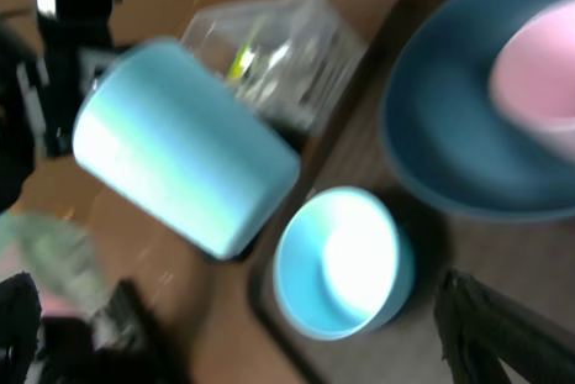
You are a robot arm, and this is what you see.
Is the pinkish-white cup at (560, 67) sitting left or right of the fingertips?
right

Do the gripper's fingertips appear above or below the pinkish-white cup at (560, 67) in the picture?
below

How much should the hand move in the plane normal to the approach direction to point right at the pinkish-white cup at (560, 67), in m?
right 0.191 and up 0.025

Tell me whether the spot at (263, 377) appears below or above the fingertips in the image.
below

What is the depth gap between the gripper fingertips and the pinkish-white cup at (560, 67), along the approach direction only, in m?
0.161

